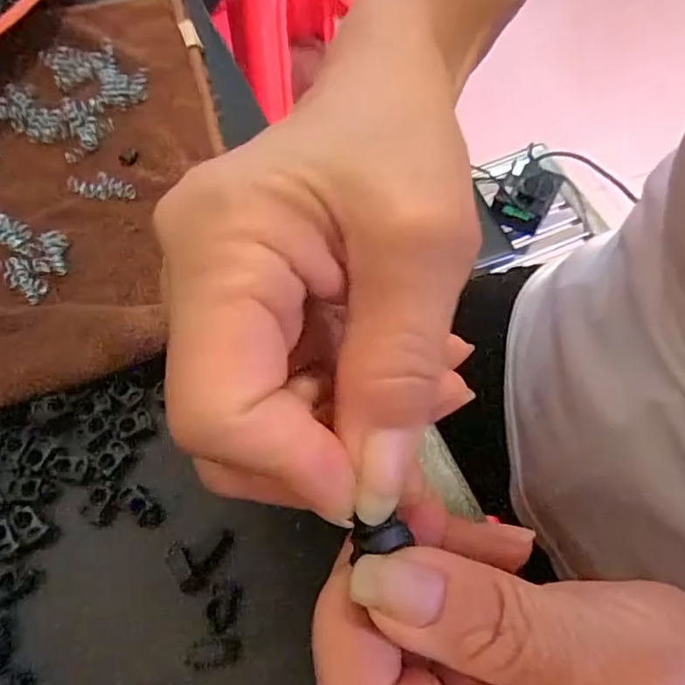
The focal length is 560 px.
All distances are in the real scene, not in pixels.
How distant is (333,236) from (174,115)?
0.671 feet

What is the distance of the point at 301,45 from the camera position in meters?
1.398

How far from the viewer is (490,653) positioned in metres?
0.114

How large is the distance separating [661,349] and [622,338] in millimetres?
23

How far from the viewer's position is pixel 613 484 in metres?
0.283

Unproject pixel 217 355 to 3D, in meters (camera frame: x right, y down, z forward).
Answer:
(-0.024, 0.003, 0.104)

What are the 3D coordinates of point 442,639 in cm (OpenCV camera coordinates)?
(2.1, 6.3, 11.5)

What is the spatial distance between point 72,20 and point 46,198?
0.412 ft

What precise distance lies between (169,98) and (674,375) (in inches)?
11.06

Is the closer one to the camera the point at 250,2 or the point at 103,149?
the point at 103,149

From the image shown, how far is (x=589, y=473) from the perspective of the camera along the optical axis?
0.290 metres

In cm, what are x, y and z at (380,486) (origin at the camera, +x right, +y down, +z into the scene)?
(0.8, 3.2, 12.3)

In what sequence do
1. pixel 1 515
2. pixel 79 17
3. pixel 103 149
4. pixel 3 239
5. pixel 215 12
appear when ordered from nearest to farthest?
pixel 1 515 < pixel 3 239 < pixel 103 149 < pixel 79 17 < pixel 215 12

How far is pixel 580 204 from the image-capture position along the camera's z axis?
0.799 m

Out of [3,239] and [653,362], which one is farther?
[653,362]

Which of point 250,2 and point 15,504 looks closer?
point 15,504

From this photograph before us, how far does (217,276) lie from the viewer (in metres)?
0.106

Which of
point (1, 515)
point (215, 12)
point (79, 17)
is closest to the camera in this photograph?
point (1, 515)

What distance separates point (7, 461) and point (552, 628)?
0.188 meters

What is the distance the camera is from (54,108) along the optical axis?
27.7 centimetres

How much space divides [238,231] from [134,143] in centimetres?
20.0

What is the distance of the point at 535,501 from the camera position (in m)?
0.314

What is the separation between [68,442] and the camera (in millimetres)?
201
